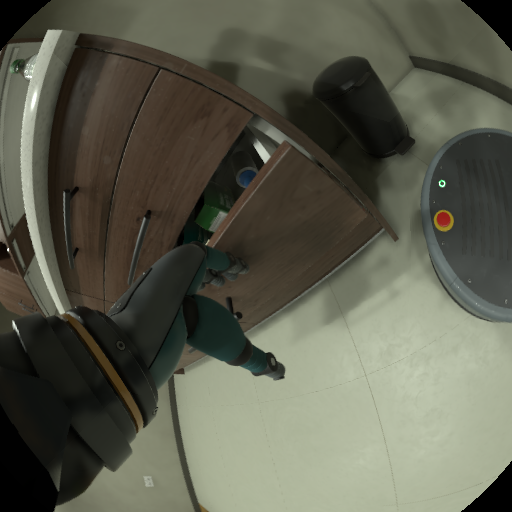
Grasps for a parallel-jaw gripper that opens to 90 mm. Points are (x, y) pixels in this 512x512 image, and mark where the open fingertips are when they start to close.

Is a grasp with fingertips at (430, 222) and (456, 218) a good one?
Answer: Yes

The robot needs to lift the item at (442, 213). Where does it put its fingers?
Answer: [[431, 220], [455, 218]]

